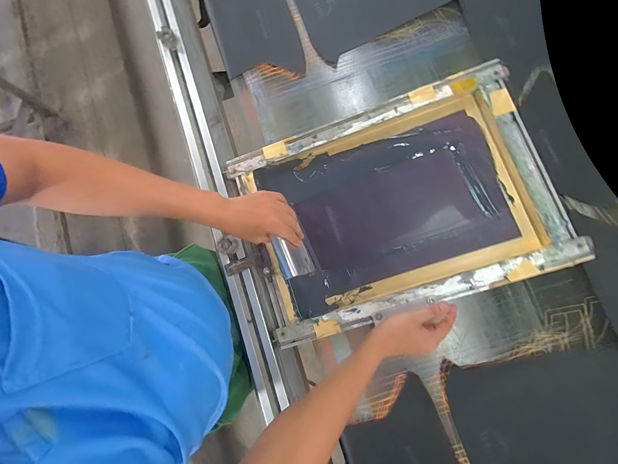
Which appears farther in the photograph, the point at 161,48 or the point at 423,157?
the point at 161,48

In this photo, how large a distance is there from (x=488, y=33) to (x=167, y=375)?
2.830ft

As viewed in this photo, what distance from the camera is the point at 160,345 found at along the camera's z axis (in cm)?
28.5

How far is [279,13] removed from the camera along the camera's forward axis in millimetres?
669

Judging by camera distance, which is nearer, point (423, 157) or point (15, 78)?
point (423, 157)

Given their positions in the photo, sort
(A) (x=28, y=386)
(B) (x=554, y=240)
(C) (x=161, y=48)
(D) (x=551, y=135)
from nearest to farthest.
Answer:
(A) (x=28, y=386) → (B) (x=554, y=240) → (D) (x=551, y=135) → (C) (x=161, y=48)

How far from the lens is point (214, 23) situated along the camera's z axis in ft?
2.247

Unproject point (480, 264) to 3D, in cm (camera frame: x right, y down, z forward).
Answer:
(30.7, 5.8, 51.5)

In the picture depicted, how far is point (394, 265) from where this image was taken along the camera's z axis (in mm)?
557

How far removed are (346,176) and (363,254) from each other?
16.3 centimetres

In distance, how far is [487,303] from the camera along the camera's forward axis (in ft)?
1.848

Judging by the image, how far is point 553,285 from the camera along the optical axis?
1.805ft

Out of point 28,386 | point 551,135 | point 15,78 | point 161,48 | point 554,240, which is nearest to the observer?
point 28,386

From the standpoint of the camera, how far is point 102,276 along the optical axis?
266 mm

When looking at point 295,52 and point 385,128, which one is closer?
point 385,128

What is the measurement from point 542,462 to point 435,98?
2.215 ft

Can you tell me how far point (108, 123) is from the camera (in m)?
1.486

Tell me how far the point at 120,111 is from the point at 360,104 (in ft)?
4.793

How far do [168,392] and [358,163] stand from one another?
0.487m

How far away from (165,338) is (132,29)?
1.921 m

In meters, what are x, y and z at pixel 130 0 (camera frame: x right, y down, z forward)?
(-0.972, -1.256, 1.567)

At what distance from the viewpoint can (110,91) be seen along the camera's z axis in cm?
152.1

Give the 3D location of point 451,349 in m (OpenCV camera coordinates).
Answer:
(0.271, 0.223, 0.549)
